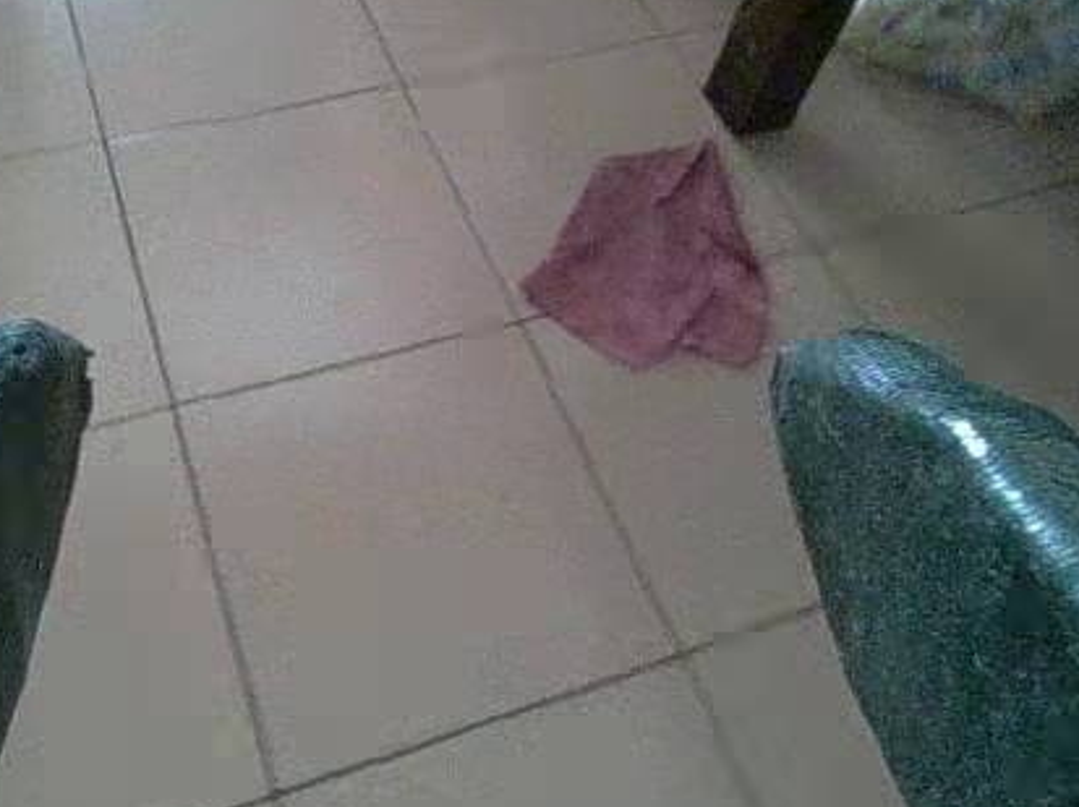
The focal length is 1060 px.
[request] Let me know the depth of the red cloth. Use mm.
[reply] 914 mm
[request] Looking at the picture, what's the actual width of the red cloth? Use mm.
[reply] 209 mm
